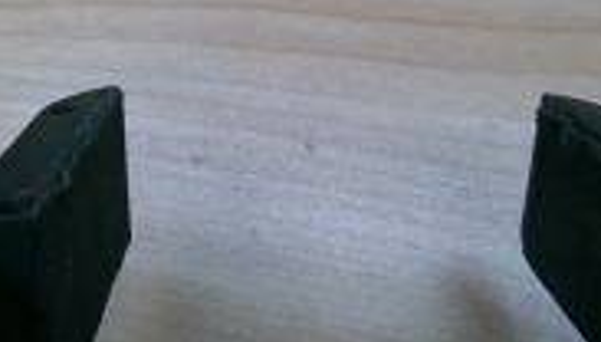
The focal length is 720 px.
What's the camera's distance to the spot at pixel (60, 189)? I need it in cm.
7.3 centimeters.
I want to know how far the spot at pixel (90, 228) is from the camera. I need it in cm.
8.2 centimeters.
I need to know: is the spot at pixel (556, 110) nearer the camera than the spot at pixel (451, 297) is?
Yes.
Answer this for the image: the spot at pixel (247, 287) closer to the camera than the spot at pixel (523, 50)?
Yes.
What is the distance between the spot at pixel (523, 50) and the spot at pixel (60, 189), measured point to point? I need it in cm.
9.8 centimeters.
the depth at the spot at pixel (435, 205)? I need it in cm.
12.4 centimeters.
